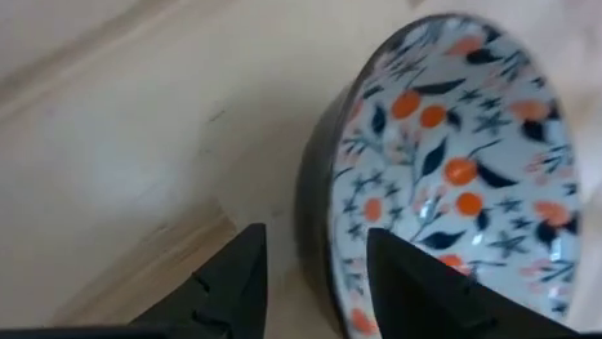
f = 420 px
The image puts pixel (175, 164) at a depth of 14 cm.
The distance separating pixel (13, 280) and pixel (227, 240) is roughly 7 cm.
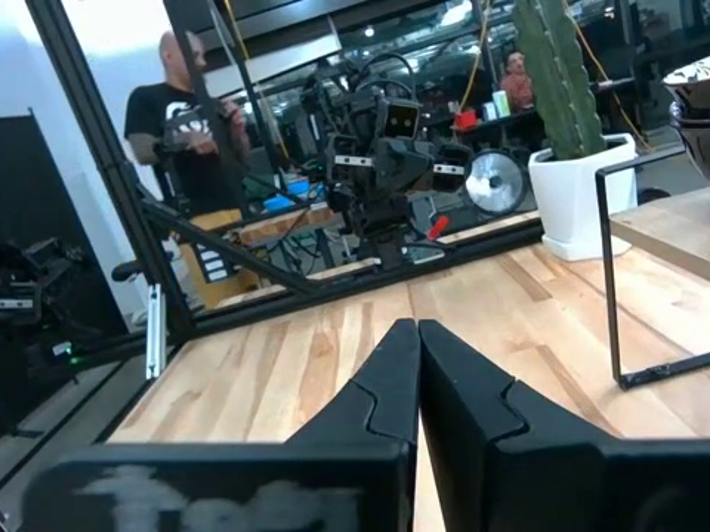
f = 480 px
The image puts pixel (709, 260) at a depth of 22 cm.
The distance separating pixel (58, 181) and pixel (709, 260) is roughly 385 cm.
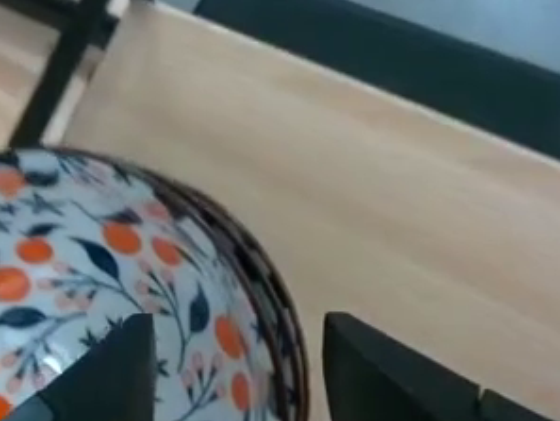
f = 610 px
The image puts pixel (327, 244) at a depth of 21 cm.
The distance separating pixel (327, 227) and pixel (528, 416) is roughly 14 cm.
